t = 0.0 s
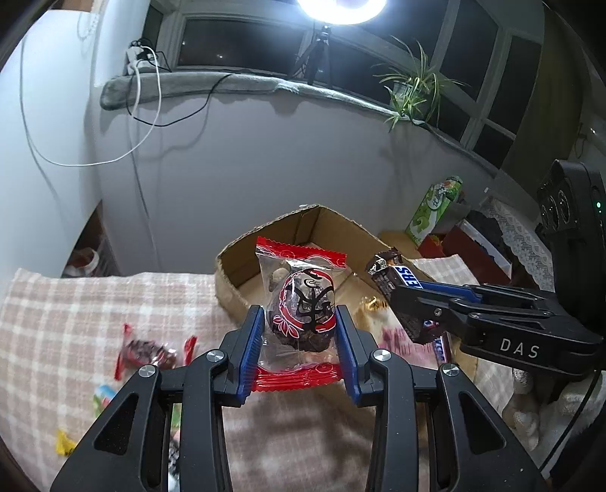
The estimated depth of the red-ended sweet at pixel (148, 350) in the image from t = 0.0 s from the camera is 141mm.
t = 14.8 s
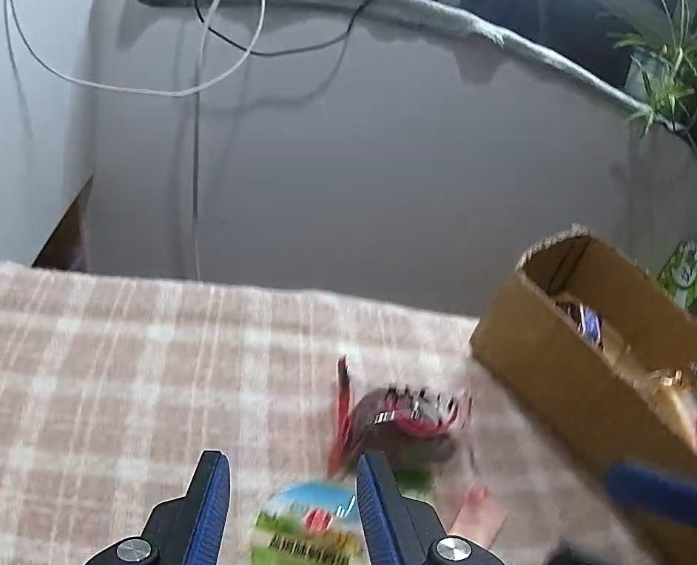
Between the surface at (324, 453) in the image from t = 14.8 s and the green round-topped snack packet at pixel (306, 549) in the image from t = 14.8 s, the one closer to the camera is the green round-topped snack packet at pixel (306, 549) in the image from t = 14.8 s.
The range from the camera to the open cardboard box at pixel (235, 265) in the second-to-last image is 220mm.
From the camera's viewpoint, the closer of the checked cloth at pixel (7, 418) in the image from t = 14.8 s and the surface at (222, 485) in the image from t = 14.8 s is the surface at (222, 485) in the image from t = 14.8 s.
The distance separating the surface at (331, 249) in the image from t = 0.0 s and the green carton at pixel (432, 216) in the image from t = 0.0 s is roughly 686mm.
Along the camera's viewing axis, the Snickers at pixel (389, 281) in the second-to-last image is 162mm out.
